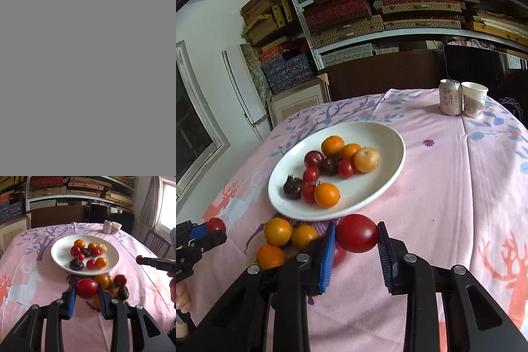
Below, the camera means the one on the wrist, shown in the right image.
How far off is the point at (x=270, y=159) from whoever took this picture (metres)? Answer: 0.447 m.
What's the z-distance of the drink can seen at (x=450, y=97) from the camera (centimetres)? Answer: 32.9 cm.
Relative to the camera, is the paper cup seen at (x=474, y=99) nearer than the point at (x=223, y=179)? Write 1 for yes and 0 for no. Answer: 1
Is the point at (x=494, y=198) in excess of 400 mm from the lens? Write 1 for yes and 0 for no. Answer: 0
